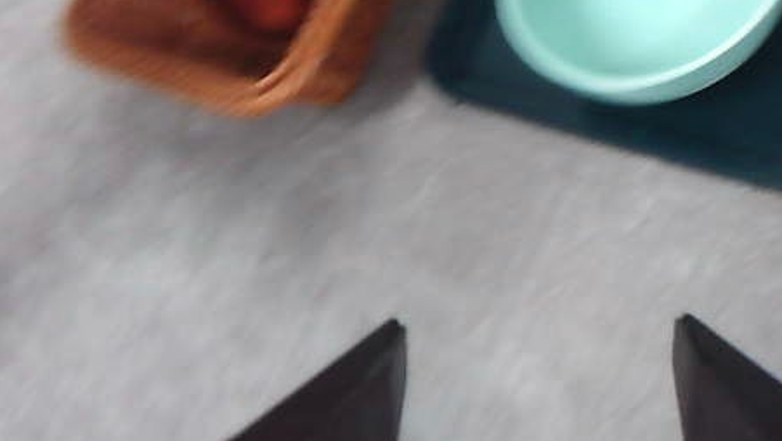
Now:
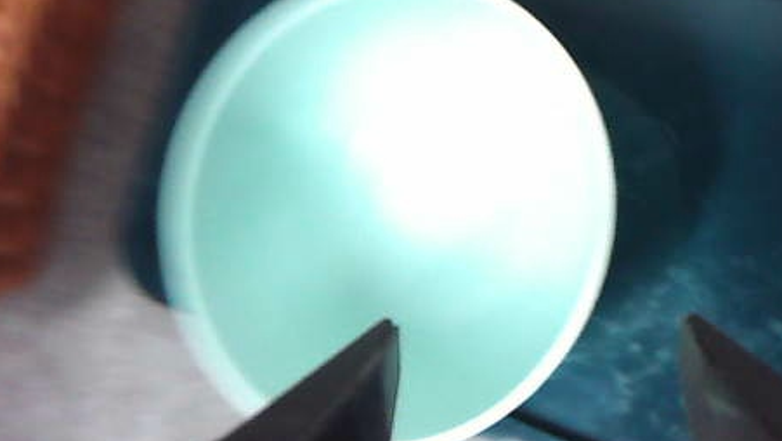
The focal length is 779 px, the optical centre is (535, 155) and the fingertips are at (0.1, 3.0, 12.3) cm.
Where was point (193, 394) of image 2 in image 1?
[465, 159]
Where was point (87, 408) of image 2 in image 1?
[382, 177]
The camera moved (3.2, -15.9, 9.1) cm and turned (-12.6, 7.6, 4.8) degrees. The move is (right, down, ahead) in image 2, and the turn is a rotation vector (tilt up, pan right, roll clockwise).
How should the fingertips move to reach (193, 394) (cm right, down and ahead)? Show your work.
Same point in image 1: (465, 159)
Lens distortion: small
Corrected for the turn = (465, 159) rotated by (12.6, -7.6, -4.8) degrees = (349, -6)
Shift in y = -6 − 394 = -400 px
Pixels from centre = -6 − 155 = -161 px
Depth = (focal length × move down − pixels from centre × move ahead) / shift = (779 × (-15.9) − (-161) × 9.1) / (-400) = (-12386.1 − (-1465.1)) / (-400) = -10921 / (-400) = 27.3 cm
Right of the camera = (x − centre x) × depth / focal length = (193 − 535) × 27.3 / 779 = -12.0 cm
Down from the camera = (y − centre y) × depth / focal length = (394 − 155) × 27.3 / 779 = 8.4 cm
Offset = (right, down, depth) − fingertips = (-12.0, 8.4, 27.3) − (0.1, 3.0, 12.3) = (-12.1, 5.4, 15.0) cm
If I closed now, would that point be between the fingertips? no
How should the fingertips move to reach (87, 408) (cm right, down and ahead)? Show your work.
Same point in image 1: (382, 177)
Lens distortion: small
Corrected for the turn = (382, 177) rotated by (12.6, -7.6, -4.8) degrees = (262, 20)
Shift in y = 20 − 408 = -388 px
Pixels from centre = 20 − 155 = -135 px
Depth = (focal length × move down − pixels from centre × move ahead) / shift = (779 × (-15.9) − (-135) × 9.1) / (-388) = (-12386.1 − (-1228.5)) / (-388) = -11157.6 / (-388) = 28.8 cm
Right of the camera = (x − centre x) × depth / focal length = (87 − 535) × 28.8 / 779 = -16.6 cm
Down from the camera = (y − centre y) × depth / focal length = (408 − 155) × 28.8 / 779 = 9.4 cm
Offset = (right, down, depth) − fingertips = (-16.6, 9.4, 28.8) − (0.1, 3.0, 12.3) = (-16.7, 6.4, 16.5) cm
If I closed now, would that point be between the fingertips? no
